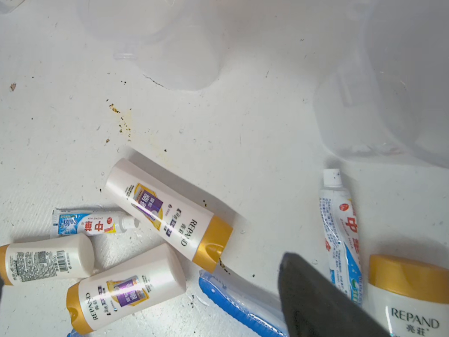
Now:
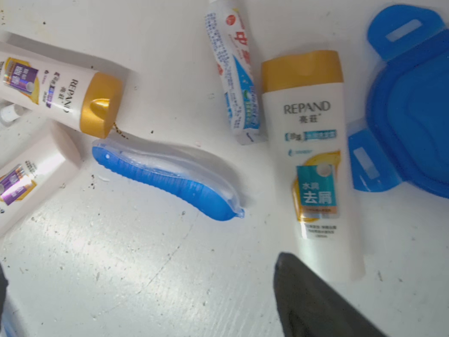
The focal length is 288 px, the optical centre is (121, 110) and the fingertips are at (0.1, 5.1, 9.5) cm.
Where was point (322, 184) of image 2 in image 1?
out of view
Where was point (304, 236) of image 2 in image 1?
out of view
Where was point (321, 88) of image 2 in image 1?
[431, 306]
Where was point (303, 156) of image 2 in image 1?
out of view
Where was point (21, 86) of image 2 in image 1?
[146, 211]
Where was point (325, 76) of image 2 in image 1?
[437, 296]
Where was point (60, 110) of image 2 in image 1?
[178, 241]
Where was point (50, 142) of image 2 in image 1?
[164, 264]
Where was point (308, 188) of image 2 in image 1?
out of view
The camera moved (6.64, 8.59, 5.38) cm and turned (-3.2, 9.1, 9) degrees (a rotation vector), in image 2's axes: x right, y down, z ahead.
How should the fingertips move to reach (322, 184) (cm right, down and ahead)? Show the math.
Same point in image 1: out of view, so can't triangulate
Depth by eye ≈ 15.7 cm
Right of the camera ≈ 10.8 cm
Down from the camera ≈ 3.7 cm
Offset = (right, down, depth) - fingertips = (10.8, 3.7, 15.7) - (0.1, 5.1, 9.5) = (10.7, -1.4, 6.2) cm
Would closing now pinch that exact spot? no
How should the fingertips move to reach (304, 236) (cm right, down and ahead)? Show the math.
Same point in image 1: out of view, so can't triangulate
Depth by eye ≈ 16.2 cm
Right of the camera ≈ 10.2 cm
Down from the camera ≈ 6.6 cm
Offset = (right, down, depth) - fingertips = (10.2, 6.6, 16.2) - (0.1, 5.1, 9.5) = (10.1, 1.5, 6.7) cm
Would closing now pinch that exact spot? no
